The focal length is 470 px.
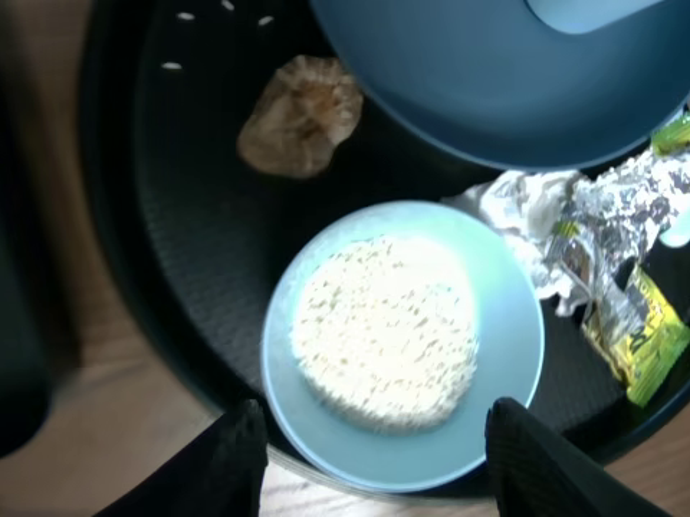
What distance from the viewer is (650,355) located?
251mm

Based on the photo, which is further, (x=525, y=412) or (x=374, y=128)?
(x=374, y=128)

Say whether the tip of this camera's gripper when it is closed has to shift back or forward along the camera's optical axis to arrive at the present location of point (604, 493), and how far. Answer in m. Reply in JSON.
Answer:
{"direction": "back", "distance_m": 0.040}

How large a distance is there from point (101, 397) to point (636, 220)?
27.1 cm

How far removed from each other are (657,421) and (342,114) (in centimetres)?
22.7

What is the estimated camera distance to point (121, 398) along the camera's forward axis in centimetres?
22.7

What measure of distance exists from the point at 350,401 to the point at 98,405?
0.386 ft

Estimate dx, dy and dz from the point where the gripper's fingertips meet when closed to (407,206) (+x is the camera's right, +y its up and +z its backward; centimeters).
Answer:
(2.0, 5.5, -9.2)

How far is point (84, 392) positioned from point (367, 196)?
0.533 ft

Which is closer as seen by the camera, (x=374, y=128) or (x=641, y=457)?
(x=374, y=128)

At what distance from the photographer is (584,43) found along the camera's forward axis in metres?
0.235

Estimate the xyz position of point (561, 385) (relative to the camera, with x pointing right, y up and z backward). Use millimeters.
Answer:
(120, -71, -250)

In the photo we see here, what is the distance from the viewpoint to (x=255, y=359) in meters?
0.229

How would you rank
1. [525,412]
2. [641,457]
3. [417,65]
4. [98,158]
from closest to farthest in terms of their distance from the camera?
[525,412] → [98,158] → [417,65] → [641,457]

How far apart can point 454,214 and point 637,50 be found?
13.5 cm

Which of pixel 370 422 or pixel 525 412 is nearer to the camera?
pixel 525 412

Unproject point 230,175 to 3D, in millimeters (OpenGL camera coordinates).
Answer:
(-54, 39, -225)

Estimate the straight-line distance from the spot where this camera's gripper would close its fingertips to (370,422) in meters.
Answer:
0.136

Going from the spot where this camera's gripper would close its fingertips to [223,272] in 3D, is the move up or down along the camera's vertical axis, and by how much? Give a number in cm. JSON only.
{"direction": "up", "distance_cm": 2.7}

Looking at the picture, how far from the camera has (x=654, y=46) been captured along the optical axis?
0.216 meters

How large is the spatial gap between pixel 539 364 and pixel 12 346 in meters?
0.236

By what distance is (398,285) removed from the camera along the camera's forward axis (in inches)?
8.89

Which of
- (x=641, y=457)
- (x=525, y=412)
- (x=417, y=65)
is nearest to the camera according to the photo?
(x=525, y=412)

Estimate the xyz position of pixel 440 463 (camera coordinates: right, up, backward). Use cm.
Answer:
(4.2, -9.0, -20.1)

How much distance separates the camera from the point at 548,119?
0.230m

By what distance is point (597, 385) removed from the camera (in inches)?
9.96

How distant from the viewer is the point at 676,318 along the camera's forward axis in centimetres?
25.5
